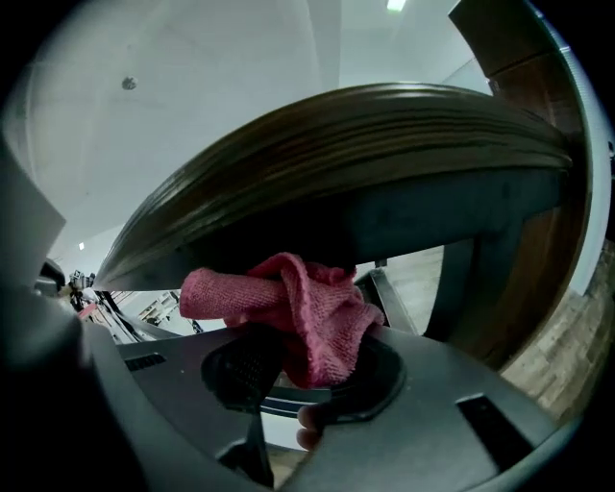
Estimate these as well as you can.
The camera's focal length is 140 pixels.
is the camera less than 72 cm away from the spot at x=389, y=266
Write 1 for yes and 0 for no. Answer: 0
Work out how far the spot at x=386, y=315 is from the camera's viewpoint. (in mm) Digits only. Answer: 1016
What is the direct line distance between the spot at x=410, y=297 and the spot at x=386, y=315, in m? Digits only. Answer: 0.319
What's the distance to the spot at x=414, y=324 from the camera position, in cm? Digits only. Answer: 85.5
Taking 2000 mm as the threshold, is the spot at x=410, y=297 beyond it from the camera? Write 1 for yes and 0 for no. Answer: 0
